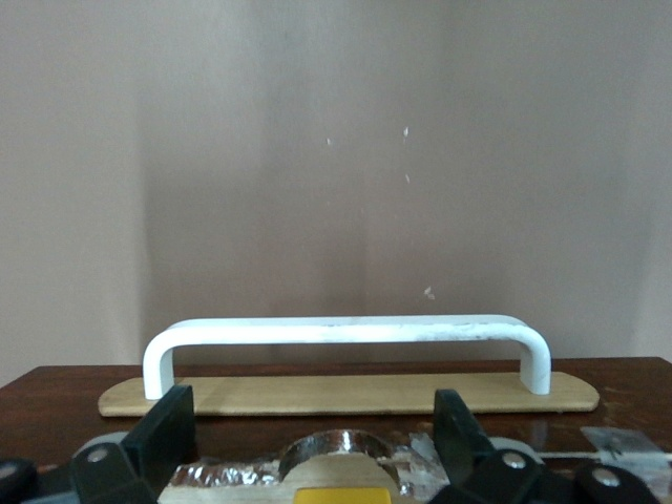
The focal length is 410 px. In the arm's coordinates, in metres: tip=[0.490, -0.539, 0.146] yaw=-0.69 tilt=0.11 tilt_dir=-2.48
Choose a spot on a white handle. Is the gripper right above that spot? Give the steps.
White handle: pixel (347, 332)
Going straight down, the gripper lands at: (331, 296)
Gap right in the image ≈ 0.014 m
Gap up in the image ≈ 0.016 m (measured in the arm's xy plane; from this camera angle, the point appears below the landing spot)
Image right, in the arm's axes = (cos(yaw), sin(yaw)) = (cos(-0.69), sin(-0.69)) = (0.771, -0.637)
Image up, in the arm's axes = (-sin(yaw), cos(yaw)) = (0.637, 0.771)
Move = gap right · image right + gap up · image up = 0.014 · (0.771, -0.637) + 0.016 · (0.637, 0.771) = (0.021, 0.003) m
Goal = tip + move = (0.490, -0.539) + (0.021, 0.003) = (0.511, -0.536) m
Distance to move = √(0.021² + 0.003²) = 0.021 m
Lined up (within 0.02 m)? 0.021 ≥ 0.02, so no
